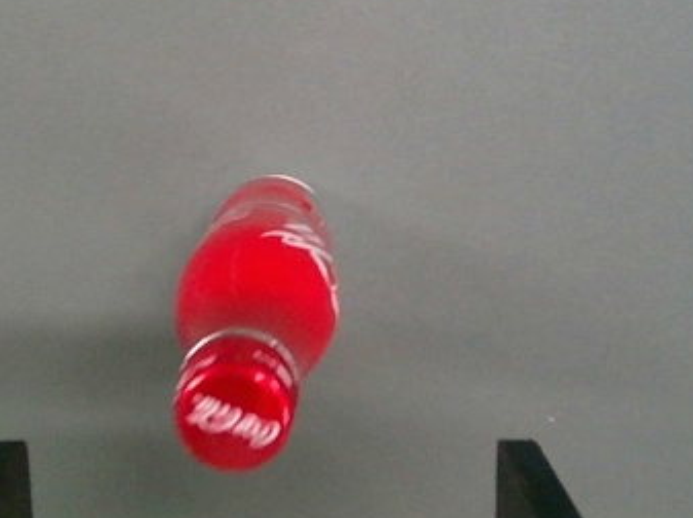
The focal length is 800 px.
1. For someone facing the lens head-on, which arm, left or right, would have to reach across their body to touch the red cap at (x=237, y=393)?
left
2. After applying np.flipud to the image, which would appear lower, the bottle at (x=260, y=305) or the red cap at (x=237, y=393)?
the bottle
